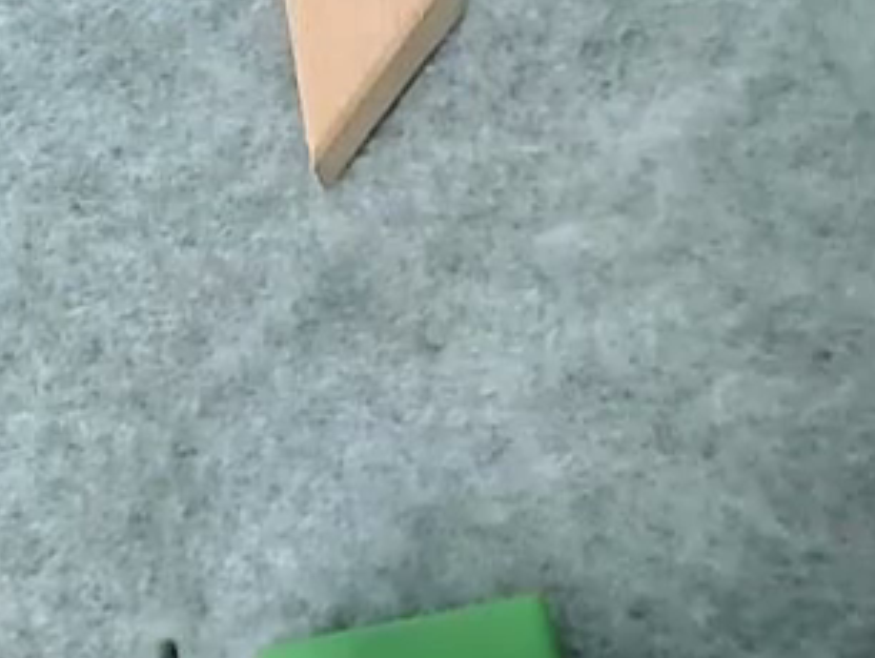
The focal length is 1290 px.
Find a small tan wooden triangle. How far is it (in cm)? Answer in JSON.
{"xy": [358, 18], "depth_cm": 17.7}
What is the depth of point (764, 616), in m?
0.147
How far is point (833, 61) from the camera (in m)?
0.162
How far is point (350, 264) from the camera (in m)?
0.175
